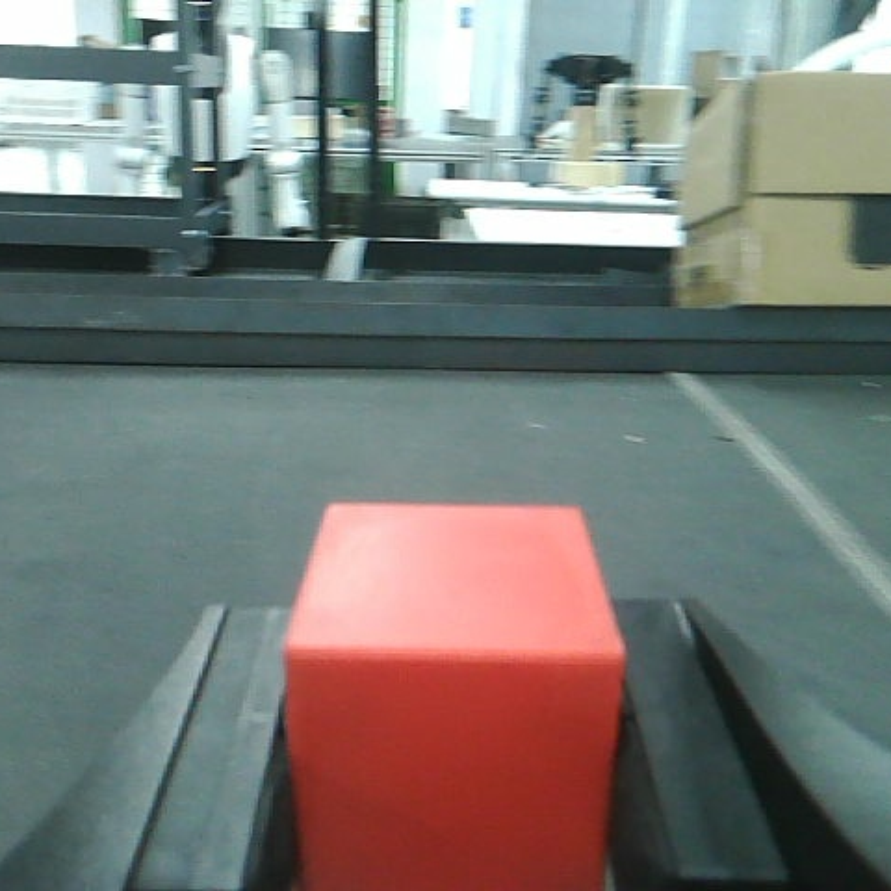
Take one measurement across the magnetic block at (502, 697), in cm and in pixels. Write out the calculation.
Actual size ≈ 3.3 cm
Edge pixels: (286, 697), (624, 697)
Size in pixels = 624 - 286 = 338 px
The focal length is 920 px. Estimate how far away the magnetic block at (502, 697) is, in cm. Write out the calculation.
Depth = focal length · actual size / size in pixels = 920 · 3.3 / 338 = 9.0 cm
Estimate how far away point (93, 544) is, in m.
0.67
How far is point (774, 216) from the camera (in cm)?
101.1
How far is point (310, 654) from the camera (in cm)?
8.6
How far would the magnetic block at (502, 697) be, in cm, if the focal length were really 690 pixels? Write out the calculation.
Depth = focal length · actual size / size in pixels = 690 · 3.3 / 338 = 6.7 cm
